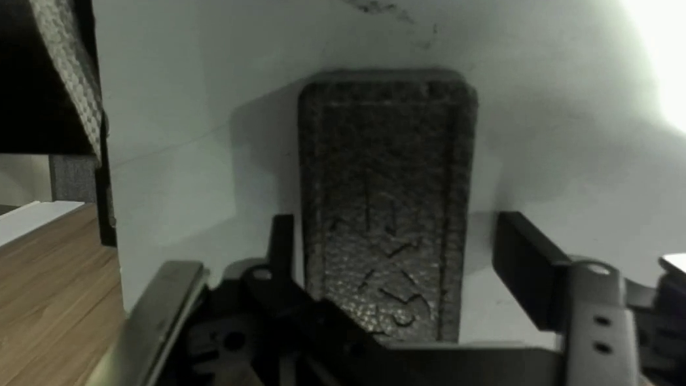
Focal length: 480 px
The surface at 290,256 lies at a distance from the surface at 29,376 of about 612 millimeters.
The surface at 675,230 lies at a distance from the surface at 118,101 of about 199 millimeters.
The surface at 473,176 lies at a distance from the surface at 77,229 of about 1064 millimeters.
